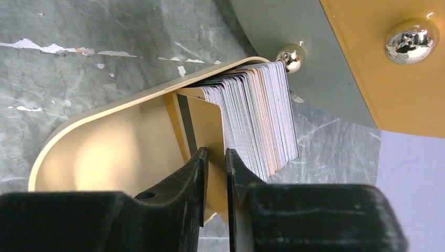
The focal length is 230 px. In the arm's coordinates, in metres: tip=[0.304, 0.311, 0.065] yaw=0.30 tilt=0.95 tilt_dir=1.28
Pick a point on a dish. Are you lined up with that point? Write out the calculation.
Dish: pixel (105, 157)
Going straight down, the gripper lands at: (184, 141)
Error right in the image: about -0.058 m
Error up in the image: about -0.005 m
Image right, in the arm's axes = (cos(yaw), sin(yaw)) = (cos(0.30), sin(0.30)) = (0.955, 0.296)
Image up, in the arm's axes = (-sin(yaw), cos(yaw)) = (-0.296, 0.955)
Move = error right * image right + error up * image up = -0.058 * (0.955, 0.296) + (-0.005) * (-0.296, 0.955) = (-0.054, -0.022) m
Goal = tip + move = (0.304, 0.311) + (-0.054, -0.022) = (0.250, 0.289) m
Distance to move = sqrt((-0.054)^2 + (-0.022)^2) = 0.058 m
Lined up (within 0.02 m)? 0.058 >= 0.02, so no
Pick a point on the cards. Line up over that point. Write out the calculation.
Cards: pixel (262, 121)
Going straight down, the gripper lands at: (184, 141)
Error right in the image: about 0.036 m
Error up in the image: about 0.019 m
Image right, in the arm's axes = (cos(yaw), sin(yaw)) = (cos(0.30), sin(0.30)) = (0.955, 0.296)
Image up, in the arm's axes = (-sin(yaw), cos(yaw)) = (-0.296, 0.955)
Move = error right * image right + error up * image up = 0.036 * (0.955, 0.296) + 0.019 * (-0.296, 0.955) = (0.029, 0.029) m
Goal = tip + move = (0.304, 0.311) + (0.029, 0.029) = (0.333, 0.340) m
Distance to move = sqrt(0.029^2 + 0.029^2) = 0.041 m
Lined up before the move (within 0.02 m)? 0.041 >= 0.02, so no
